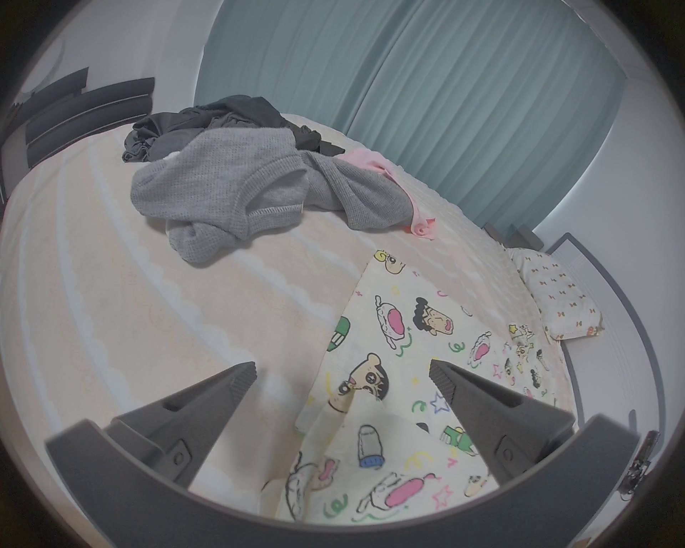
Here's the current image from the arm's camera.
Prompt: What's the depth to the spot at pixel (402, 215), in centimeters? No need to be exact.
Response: 31 centimeters

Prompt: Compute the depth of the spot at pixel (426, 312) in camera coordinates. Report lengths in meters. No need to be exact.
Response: 0.22 meters

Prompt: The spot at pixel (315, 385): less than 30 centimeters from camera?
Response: yes

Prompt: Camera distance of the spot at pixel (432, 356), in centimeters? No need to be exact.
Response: 18 centimeters

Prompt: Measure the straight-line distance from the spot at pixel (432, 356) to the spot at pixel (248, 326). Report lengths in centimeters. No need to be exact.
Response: 19 centimeters

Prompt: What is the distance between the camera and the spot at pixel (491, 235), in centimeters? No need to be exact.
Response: 118 centimeters

